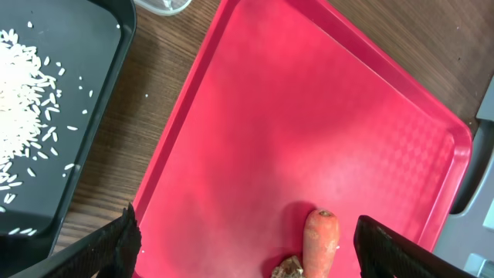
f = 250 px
Prompt: To approach the carrot from its side facing away from the gripper, should you come in from the left or right, in the camera's view?
[1] left
[2] right
Response: [2] right

Prompt: Starting from the middle of the photo, should the arm slide right or left to avoid the black tray near [69, 22]?
[1] left
[2] right
Response: [2] right

